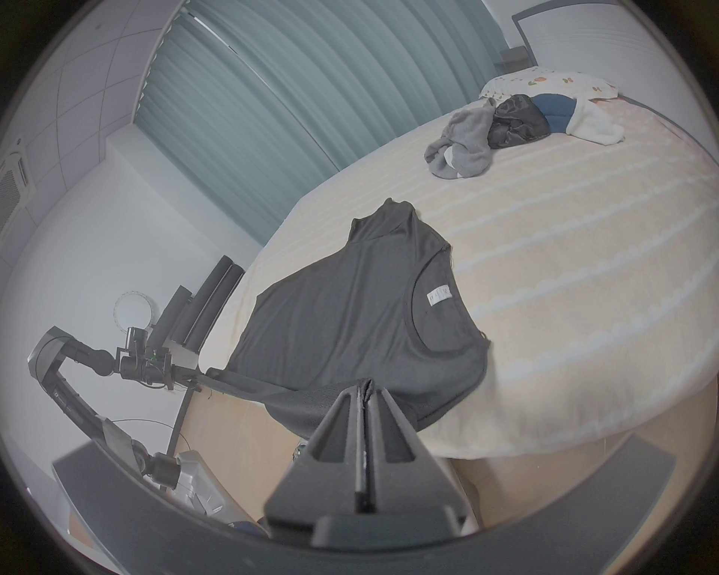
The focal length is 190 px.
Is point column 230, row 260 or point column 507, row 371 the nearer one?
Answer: point column 507, row 371
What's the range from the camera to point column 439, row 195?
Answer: ~38.2 cm
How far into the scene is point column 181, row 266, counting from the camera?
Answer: ~175.2 cm
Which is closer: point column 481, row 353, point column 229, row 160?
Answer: point column 481, row 353
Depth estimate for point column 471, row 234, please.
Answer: ~27.3 cm
